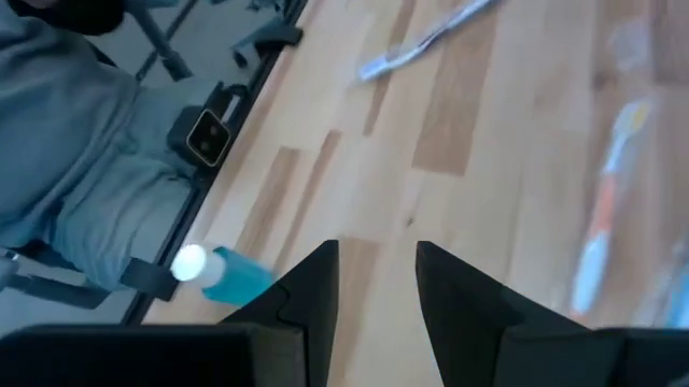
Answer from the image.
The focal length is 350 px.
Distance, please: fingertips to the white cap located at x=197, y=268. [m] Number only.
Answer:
0.142
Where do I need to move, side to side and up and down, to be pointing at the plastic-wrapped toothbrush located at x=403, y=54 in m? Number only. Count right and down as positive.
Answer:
(0.049, -0.065)
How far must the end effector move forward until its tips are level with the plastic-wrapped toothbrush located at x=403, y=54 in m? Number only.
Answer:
0.292
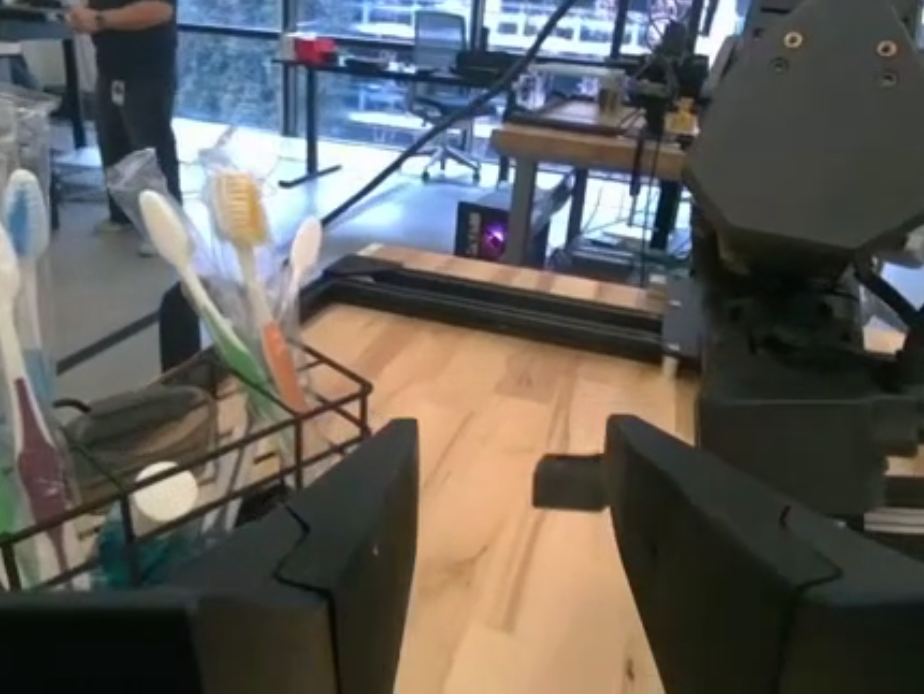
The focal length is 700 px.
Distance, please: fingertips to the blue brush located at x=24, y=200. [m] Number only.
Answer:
0.212
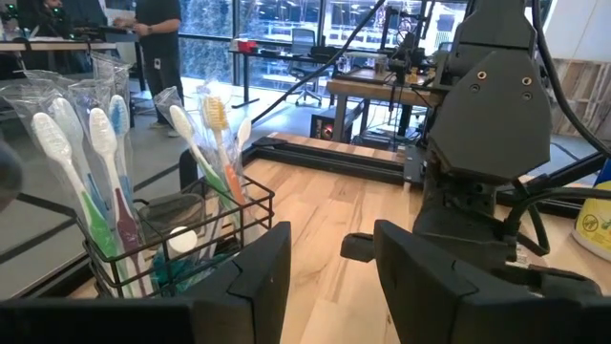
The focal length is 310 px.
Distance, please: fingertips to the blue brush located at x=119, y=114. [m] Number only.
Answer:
0.210
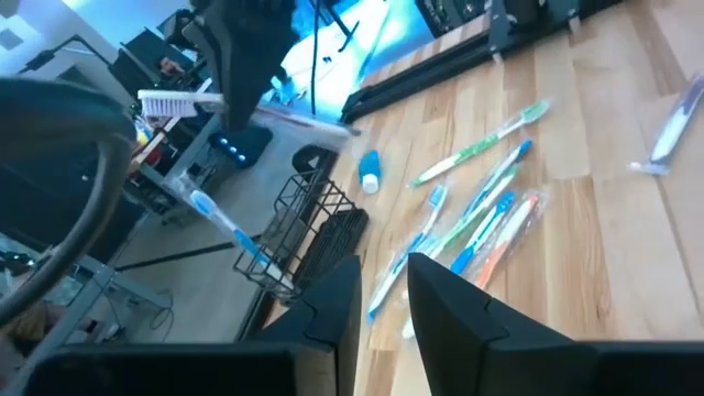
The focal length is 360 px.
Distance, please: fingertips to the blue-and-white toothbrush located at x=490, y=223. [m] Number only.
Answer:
0.282
